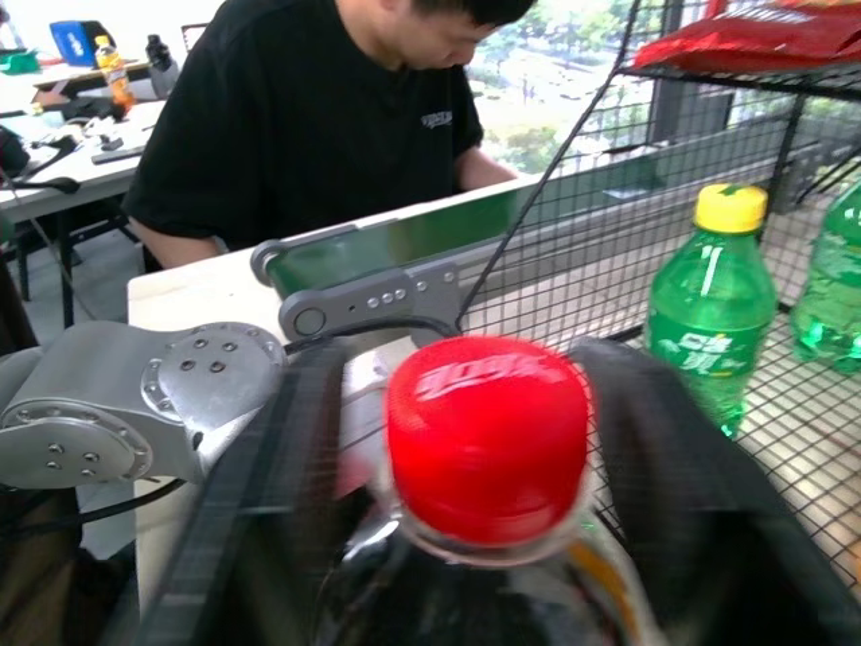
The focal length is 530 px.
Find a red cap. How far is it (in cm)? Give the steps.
Position in the image: (487, 432)
Opposite edges: (480, 565), (493, 337)
Span in the image = sqrt((493 - 480)**2 + (565 - 337)**2) = 228 px
True span ~ 3.3 cm
Depth = focal length * true span / span in the image = 530 * 3.3 / 228 = 7.7 cm
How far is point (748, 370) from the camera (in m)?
0.273
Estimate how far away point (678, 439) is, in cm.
6.9
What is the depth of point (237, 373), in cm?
21.4
